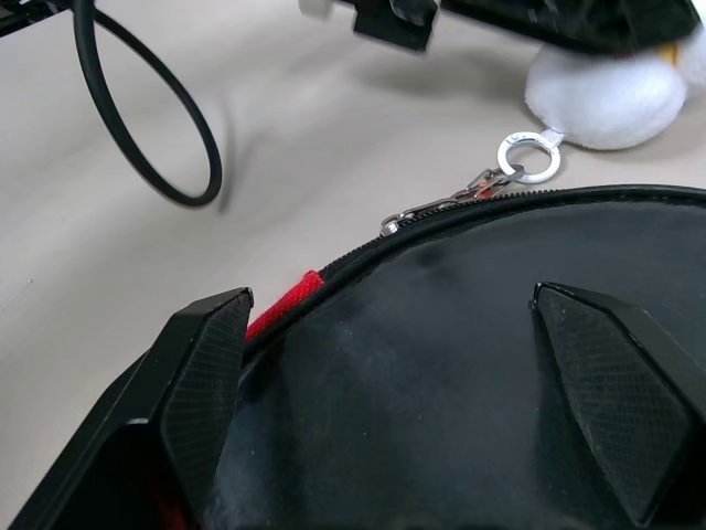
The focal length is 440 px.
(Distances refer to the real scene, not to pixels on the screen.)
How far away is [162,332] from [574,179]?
137 mm

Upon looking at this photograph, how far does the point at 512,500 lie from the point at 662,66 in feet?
0.442

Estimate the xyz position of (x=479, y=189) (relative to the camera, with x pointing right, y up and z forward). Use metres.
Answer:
(0.045, 0.026, 0.149)

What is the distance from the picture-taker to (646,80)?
134mm

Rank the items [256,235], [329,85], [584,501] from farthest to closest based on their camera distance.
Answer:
[329,85] > [256,235] > [584,501]

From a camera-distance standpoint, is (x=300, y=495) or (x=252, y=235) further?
(x=252, y=235)

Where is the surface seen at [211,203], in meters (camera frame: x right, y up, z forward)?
(-0.056, 0.025, 0.180)

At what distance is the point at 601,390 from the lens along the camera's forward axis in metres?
0.075

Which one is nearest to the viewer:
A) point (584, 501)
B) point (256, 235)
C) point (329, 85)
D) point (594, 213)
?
point (584, 501)

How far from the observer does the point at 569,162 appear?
15.3 centimetres

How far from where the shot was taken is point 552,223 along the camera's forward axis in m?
0.115

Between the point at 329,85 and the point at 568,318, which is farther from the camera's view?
the point at 329,85

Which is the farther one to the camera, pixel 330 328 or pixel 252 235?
pixel 252 235

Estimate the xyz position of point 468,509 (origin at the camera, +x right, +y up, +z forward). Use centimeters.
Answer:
(2.3, -4.7, 8.2)

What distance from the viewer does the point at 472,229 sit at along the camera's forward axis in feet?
0.383

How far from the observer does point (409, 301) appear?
0.352 feet

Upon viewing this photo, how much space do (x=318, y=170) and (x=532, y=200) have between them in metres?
0.087

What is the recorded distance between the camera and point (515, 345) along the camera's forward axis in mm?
101

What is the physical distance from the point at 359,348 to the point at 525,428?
40 mm

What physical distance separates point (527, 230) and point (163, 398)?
9.4cm

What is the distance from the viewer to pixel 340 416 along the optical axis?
95 mm

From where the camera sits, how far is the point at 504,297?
4.21 inches

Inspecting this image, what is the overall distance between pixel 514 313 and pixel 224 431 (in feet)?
0.231
